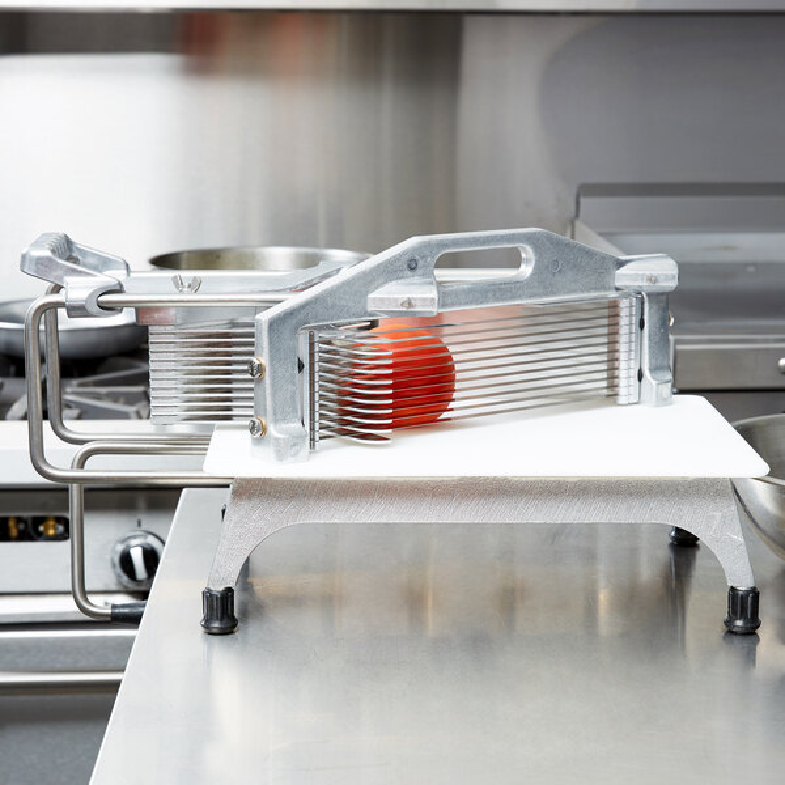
> I need the length of the tomato slicer.
a) 156.5 centimetres b) 39.6 centimetres c) 311.3 centimetres d) 78.7 centimetres
b) 39.6 centimetres
> The cutting board stand length?
a) 17.4 centimetres b) 11.1 centimetres c) 27.4 centimetres d) 7.0 centimetres
c) 27.4 centimetres
> How far from the cutting board stand @ (484,508) is the stainless steel pot @ (255,257)?
a) 138.4 centimetres b) 196.9 centimetres c) 97.3 centimetres
c) 97.3 centimetres
